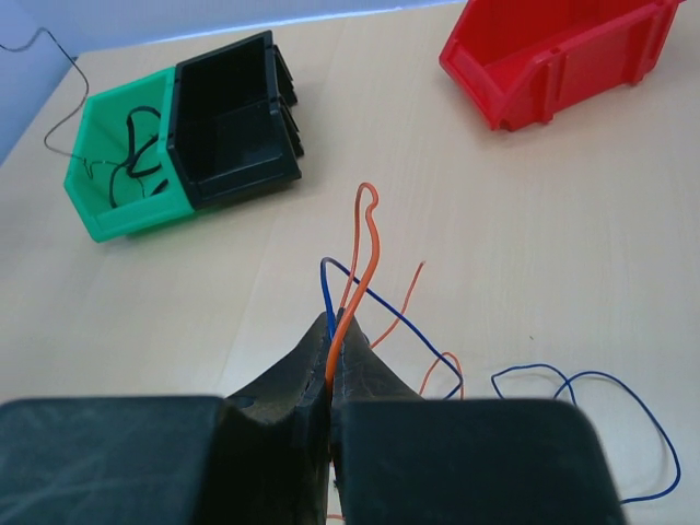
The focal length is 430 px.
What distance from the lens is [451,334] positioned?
13.28 inches

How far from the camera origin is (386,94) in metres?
0.488

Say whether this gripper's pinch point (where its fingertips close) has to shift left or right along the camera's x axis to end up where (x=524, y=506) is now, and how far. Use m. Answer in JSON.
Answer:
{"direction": "right", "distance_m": 0.017}

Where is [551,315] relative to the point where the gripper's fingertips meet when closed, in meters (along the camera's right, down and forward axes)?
(0.155, 0.018, 0.174)

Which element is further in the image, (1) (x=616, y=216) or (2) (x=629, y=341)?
(1) (x=616, y=216)

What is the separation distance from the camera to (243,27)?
0.648m

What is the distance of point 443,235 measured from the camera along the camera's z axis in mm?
381

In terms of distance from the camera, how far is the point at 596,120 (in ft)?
1.297

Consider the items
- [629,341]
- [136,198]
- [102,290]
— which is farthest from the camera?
[136,198]

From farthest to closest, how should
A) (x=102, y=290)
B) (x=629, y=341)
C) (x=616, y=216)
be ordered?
(x=102, y=290), (x=616, y=216), (x=629, y=341)

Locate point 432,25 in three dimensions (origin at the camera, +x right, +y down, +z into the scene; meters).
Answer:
(0.099, -0.295, 0.527)

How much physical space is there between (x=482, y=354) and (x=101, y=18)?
0.794 metres

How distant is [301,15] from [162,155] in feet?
1.097

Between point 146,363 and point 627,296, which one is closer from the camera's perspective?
point 627,296

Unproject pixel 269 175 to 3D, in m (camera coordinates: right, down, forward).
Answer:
(-0.082, -0.090, 0.431)

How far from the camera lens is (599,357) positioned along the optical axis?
30.1cm

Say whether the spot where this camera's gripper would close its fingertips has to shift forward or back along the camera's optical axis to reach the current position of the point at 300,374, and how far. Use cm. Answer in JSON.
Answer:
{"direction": "back", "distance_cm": 5.9}

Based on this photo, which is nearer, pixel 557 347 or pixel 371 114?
pixel 557 347

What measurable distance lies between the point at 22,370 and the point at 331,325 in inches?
18.31

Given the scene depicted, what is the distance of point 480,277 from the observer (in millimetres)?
353

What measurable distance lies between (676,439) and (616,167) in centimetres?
21.8

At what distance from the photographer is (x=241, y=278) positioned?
0.419 m

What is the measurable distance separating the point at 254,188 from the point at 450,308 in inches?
8.97

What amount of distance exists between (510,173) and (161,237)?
14.52 inches

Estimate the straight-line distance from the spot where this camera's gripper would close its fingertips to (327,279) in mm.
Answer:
244

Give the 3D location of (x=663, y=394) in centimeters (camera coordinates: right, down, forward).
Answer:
(20.4, 8.5, 28.0)

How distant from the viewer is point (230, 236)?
449 mm
